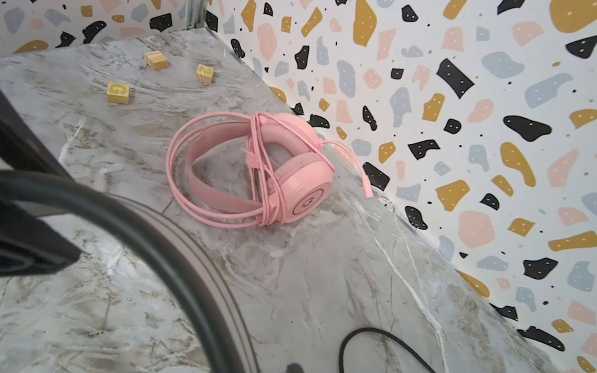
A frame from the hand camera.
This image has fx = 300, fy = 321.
Question: Along the camera's viewing axis, how much farther is the spot at pixel (310, 158) than the spot at pixel (124, 352)? (Unit: inches)
Answer: 5.2in.

Question: Is the spot at pixel (588, 309) at a shallower depth than the spot at pixel (551, 53)? Yes or no?
Answer: No.

Question: How far is the spot at pixel (588, 309) away from the spot at pixel (364, 274)? (Unit: inches)
Answer: 12.4in.

Question: Tell me the distance from the viewpoint to the spot at pixel (364, 274). (Unit: inches)
Answer: 17.8in.

